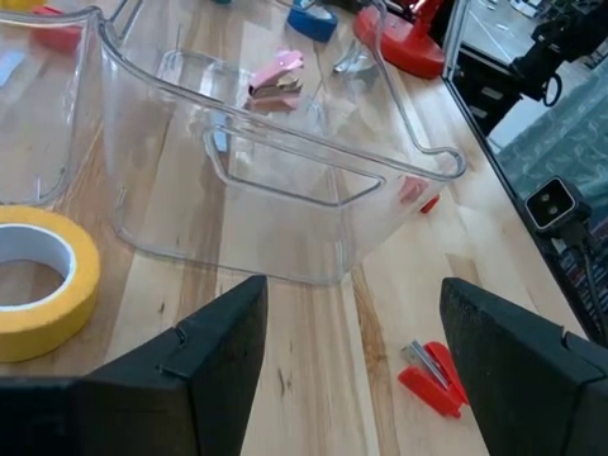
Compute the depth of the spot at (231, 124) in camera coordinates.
That's 16.5 cm.
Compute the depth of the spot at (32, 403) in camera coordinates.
That's 3.5 cm.
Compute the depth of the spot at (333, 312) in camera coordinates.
That's 25.9 cm.
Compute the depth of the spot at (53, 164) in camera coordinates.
That's 25.6 cm.
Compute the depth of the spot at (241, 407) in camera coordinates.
That's 8.4 cm.
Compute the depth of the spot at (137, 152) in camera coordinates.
That's 18.5 cm.
